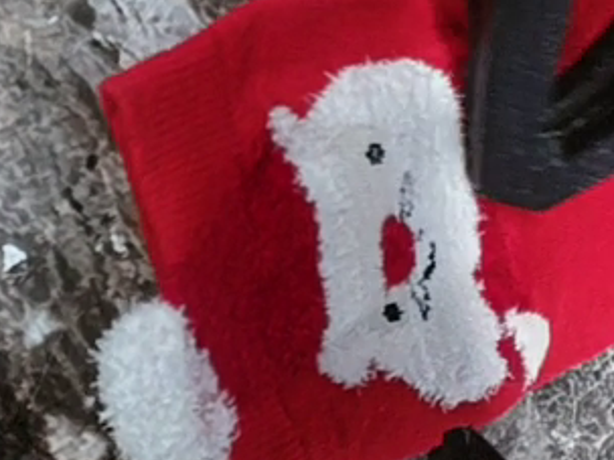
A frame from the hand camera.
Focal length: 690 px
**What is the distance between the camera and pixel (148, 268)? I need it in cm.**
10.4 cm

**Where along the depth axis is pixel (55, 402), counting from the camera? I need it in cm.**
9.9 cm

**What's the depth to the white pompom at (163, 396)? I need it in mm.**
98 mm

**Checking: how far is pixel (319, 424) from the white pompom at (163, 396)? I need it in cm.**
2.7 cm

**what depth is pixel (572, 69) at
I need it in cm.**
10.7 cm

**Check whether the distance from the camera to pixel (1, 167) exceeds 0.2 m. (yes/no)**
no

